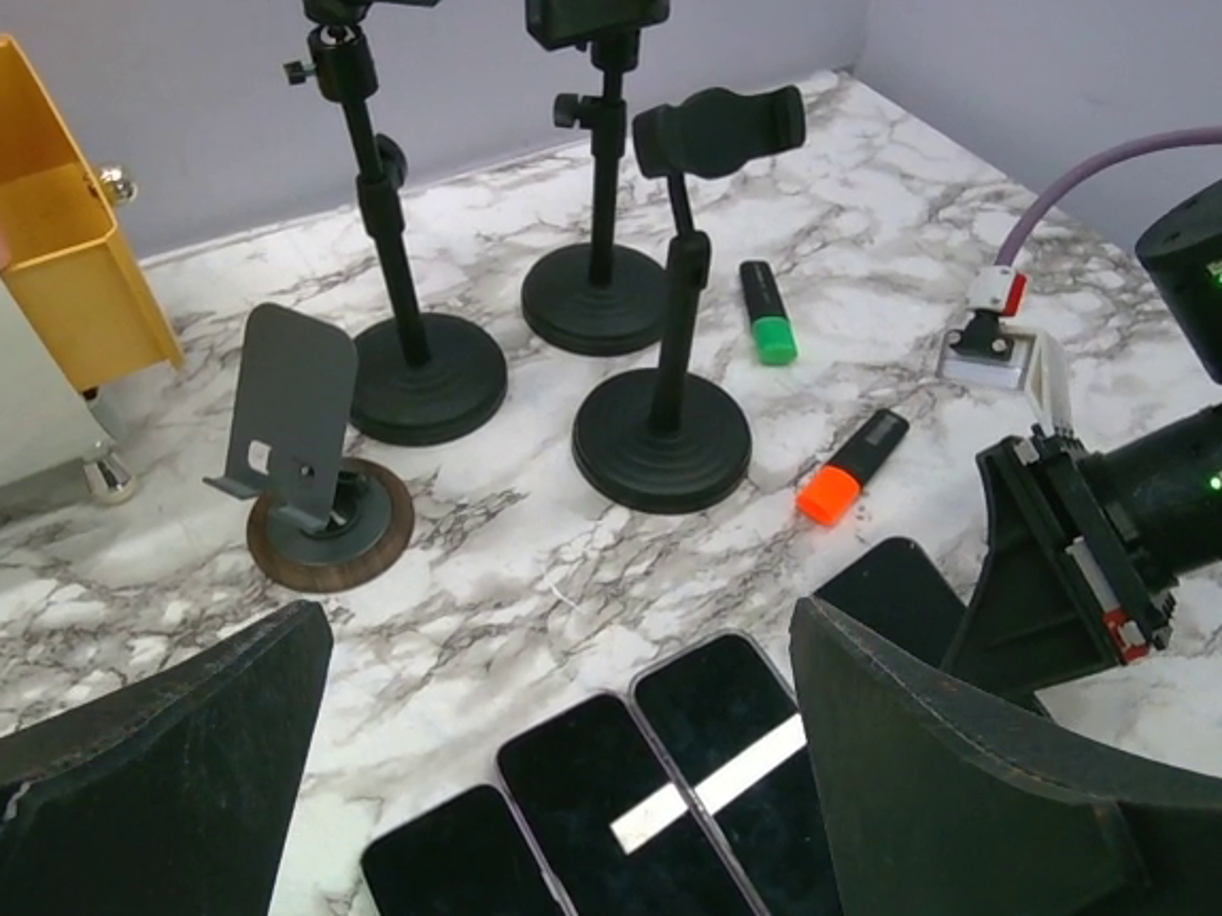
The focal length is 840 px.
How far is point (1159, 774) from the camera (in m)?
0.073
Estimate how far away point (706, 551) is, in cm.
48.4
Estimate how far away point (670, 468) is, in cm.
49.7
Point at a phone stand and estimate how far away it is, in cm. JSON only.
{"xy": [659, 434], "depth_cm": 50.9}
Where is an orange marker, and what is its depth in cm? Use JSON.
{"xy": [838, 483], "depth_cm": 49.6}
